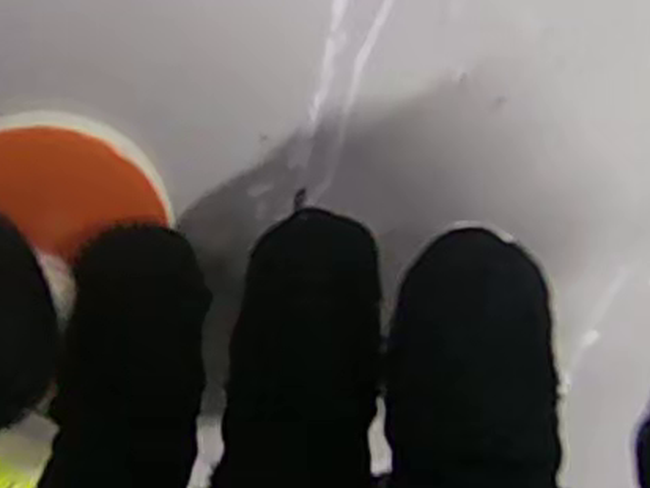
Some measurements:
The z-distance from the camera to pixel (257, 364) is 10.6 cm.
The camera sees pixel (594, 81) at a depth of 11.3 cm.
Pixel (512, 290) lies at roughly 10.4 cm from the camera.
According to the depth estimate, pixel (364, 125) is 11.3 cm from the camera.
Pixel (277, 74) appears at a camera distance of 10.6 cm.
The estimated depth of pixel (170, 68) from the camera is 10.4 cm.
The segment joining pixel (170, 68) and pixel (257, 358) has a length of 3.7 cm.
